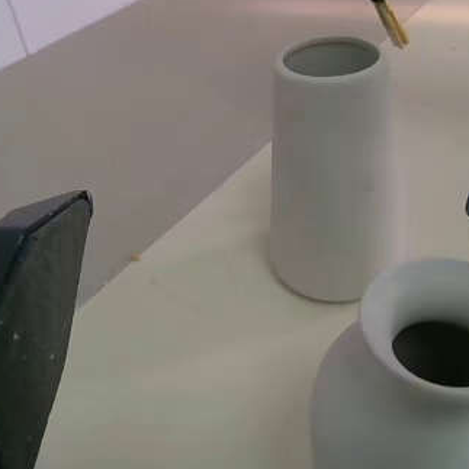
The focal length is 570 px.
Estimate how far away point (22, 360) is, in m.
0.07
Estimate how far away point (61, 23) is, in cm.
76.0
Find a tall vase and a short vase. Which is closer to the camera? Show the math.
Tall vase: at (330, 169), depth ≈ 28.1 cm
Short vase: at (440, 401), depth ≈ 13.7 cm
Depths: 13.7 < 28.1
Closer to the camera: short vase
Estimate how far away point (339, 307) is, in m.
0.33
